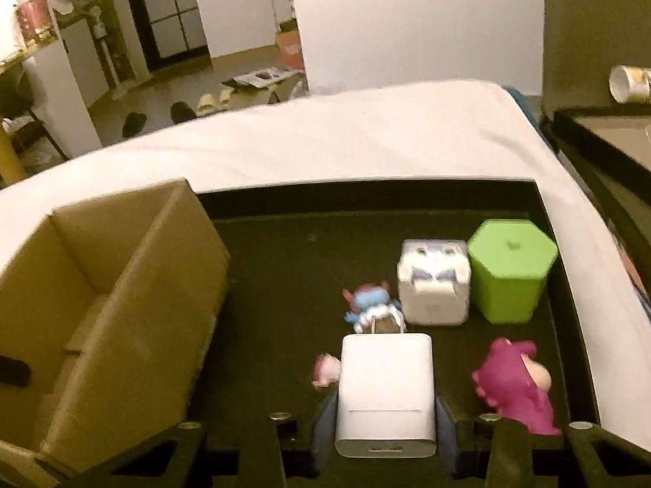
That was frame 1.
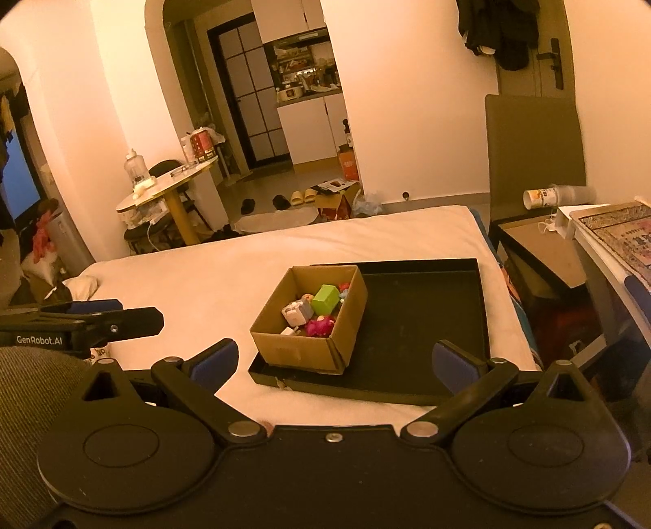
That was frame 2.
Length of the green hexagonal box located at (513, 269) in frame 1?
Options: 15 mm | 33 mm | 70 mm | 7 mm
70 mm

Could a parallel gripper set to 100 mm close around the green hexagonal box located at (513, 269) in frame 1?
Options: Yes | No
Yes

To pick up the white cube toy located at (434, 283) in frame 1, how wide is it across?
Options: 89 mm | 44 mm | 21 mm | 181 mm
44 mm

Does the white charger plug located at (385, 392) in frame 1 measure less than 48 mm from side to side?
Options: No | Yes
Yes

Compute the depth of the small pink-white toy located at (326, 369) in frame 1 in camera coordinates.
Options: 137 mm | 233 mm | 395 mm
233 mm

